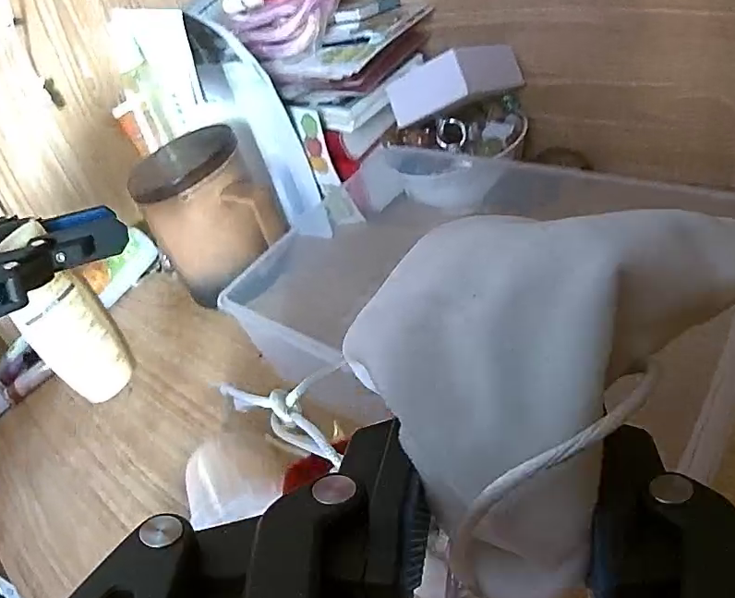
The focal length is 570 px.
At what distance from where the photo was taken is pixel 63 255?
24.4 centimetres

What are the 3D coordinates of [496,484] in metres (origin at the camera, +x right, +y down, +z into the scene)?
(0.017, 0.027, 0.077)

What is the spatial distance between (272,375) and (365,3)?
11.16 inches

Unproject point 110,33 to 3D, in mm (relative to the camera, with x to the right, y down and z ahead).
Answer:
(-272, -249, 487)

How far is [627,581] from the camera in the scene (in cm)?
6.1

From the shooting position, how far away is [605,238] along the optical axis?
0.280 ft

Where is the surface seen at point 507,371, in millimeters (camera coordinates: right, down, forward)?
(21, 11, 83)

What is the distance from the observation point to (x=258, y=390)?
363 millimetres

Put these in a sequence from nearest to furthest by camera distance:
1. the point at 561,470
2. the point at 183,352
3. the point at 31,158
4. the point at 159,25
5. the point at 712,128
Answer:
the point at 561,470, the point at 712,128, the point at 159,25, the point at 183,352, the point at 31,158

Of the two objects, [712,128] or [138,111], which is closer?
[712,128]

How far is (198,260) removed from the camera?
0.402 m

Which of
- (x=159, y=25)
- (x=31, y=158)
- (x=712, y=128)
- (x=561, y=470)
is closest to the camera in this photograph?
(x=561, y=470)

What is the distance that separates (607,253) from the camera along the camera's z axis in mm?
83

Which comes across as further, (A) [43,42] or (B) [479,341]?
(A) [43,42]

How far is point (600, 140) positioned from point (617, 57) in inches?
2.80

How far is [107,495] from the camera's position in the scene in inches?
13.29

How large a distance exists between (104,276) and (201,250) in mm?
168

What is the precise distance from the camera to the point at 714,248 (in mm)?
85

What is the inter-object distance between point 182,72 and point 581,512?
14.57 inches

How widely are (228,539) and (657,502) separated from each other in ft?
0.208

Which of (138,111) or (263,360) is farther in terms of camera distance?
(138,111)

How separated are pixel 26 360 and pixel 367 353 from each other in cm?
50.2

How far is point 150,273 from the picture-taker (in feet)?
1.718
